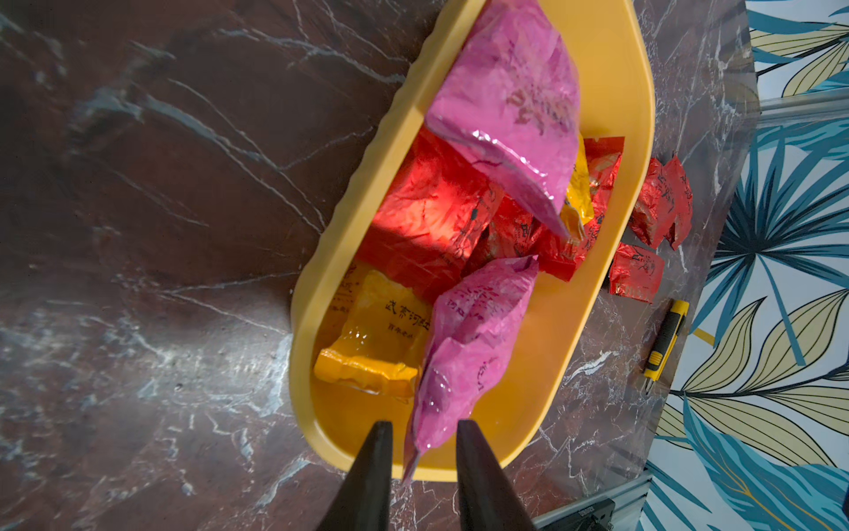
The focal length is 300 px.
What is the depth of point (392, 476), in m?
0.122
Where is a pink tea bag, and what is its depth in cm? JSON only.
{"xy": [479, 312], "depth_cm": 10.7}
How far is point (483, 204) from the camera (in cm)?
13.1
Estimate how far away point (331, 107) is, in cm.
14.5
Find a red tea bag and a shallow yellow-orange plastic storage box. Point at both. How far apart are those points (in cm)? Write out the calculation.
Red tea bag: at (638, 266), depth ≈ 32.7 cm
Shallow yellow-orange plastic storage box: at (564, 306), depth ≈ 19.8 cm
Offset across the image ≈ 14.5 cm
Depth offset = 32.7 − 19.8 = 12.9 cm
Total distance = √(offset across the image² + depth offset²) = √(14.5² + 12.9²) = 19.4 cm
